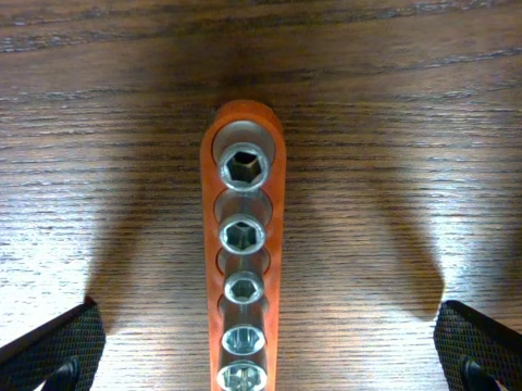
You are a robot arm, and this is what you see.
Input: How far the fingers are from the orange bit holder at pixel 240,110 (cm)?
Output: Around 5.8 cm, I'd say.
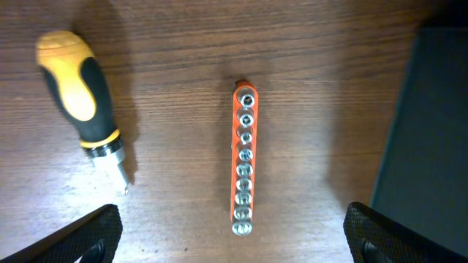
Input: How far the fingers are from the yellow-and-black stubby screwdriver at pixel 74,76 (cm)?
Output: Around 11.0 cm, I'd say.
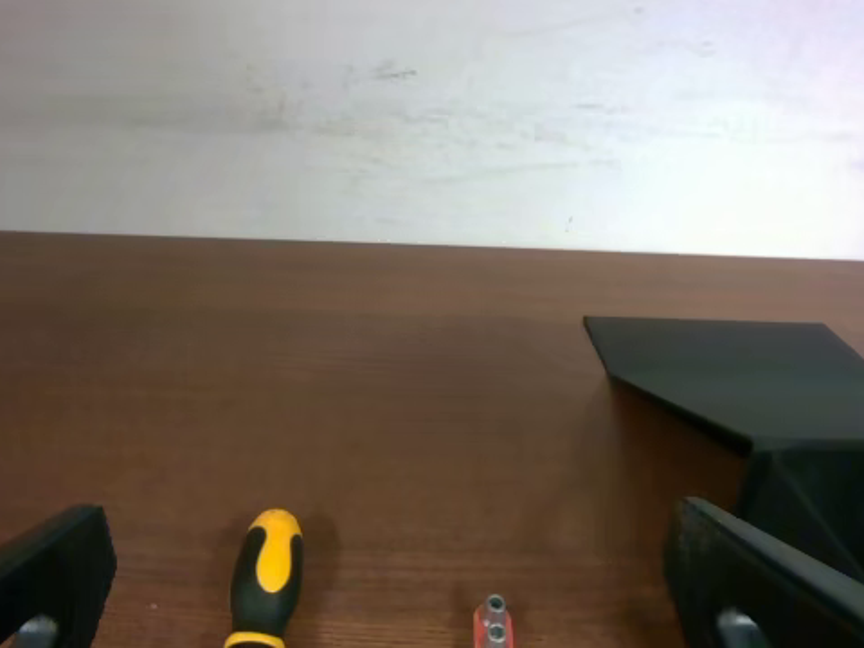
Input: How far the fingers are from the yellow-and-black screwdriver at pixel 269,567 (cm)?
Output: Around 17.6 cm, I'd say.
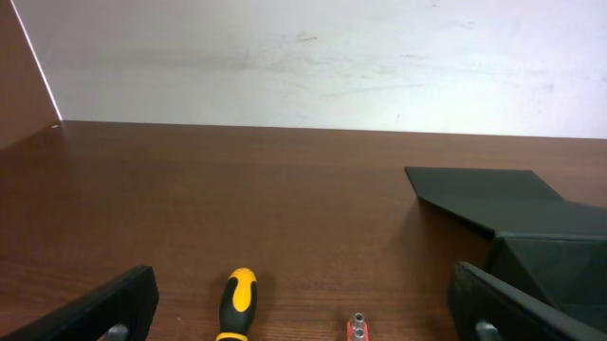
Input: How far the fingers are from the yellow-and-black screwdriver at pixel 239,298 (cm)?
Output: Around 17.6 cm, I'd say.
